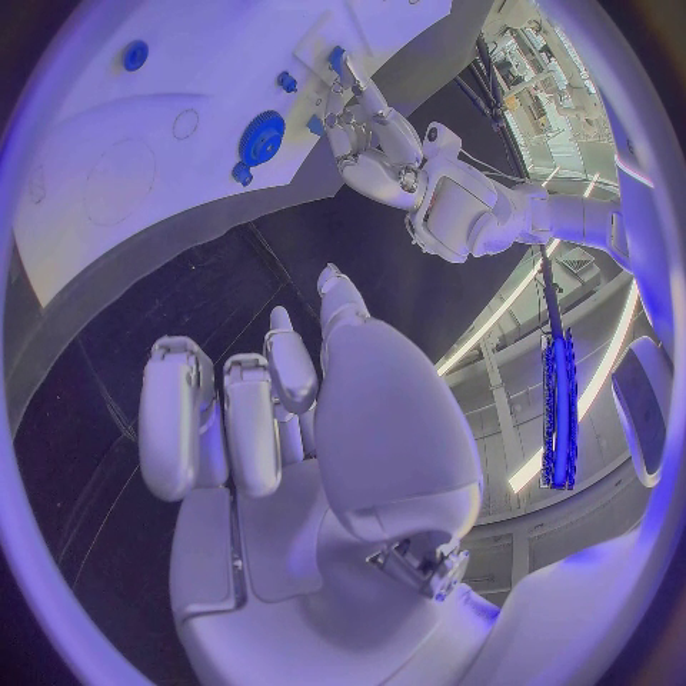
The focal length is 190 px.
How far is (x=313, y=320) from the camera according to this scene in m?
0.965

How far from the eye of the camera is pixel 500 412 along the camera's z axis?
177.4 centimetres

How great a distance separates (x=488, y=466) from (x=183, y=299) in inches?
132.72

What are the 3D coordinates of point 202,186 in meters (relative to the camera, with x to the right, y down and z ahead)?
(-0.155, -0.145, 0.163)

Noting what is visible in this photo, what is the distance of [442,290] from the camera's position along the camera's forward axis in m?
1.091

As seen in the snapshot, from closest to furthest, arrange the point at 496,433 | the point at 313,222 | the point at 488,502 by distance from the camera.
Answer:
the point at 313,222 → the point at 488,502 → the point at 496,433

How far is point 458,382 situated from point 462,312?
6.060 feet

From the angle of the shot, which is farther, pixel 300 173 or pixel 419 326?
pixel 419 326

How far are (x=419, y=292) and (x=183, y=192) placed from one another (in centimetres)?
115.7

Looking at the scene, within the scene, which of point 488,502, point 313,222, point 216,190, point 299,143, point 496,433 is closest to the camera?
point 216,190

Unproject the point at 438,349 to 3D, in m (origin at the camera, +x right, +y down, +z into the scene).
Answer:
(0.725, 0.038, 1.267)

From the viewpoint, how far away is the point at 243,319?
759 millimetres

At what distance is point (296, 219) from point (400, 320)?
0.755m

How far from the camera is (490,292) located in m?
1.124

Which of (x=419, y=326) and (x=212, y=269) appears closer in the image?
(x=212, y=269)

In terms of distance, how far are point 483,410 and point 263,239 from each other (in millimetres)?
3142

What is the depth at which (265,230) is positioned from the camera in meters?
0.813

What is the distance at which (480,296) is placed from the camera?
3.718ft

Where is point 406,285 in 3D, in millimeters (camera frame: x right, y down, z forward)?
(407, -268, 1059)

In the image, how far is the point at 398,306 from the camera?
1.108 meters

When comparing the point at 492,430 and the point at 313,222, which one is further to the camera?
the point at 492,430

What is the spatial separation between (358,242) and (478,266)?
0.842 m

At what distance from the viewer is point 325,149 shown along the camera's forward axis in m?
0.330
